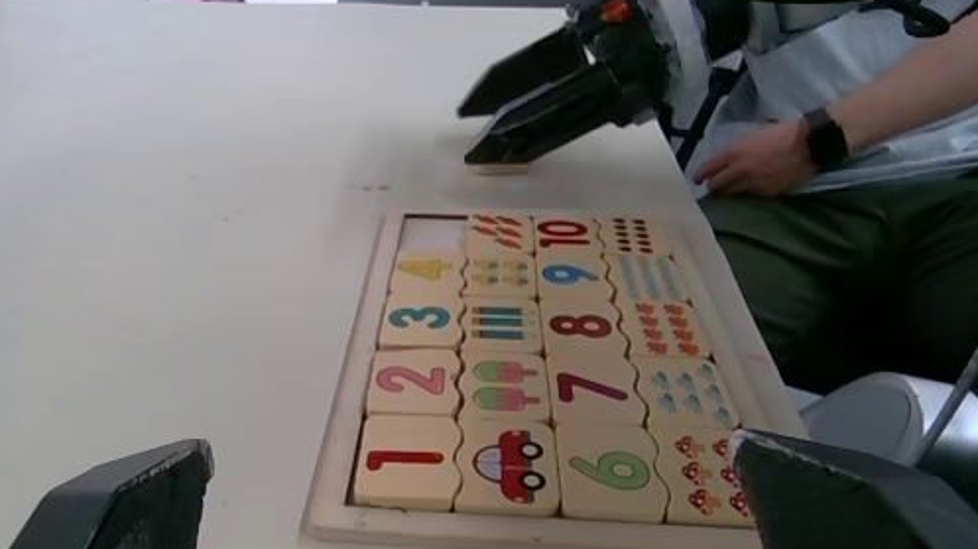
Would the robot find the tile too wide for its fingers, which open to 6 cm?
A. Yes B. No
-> B. No
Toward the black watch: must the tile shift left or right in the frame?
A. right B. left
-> A. right
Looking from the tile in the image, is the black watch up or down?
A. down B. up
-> B. up
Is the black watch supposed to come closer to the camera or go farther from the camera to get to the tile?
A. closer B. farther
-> A. closer
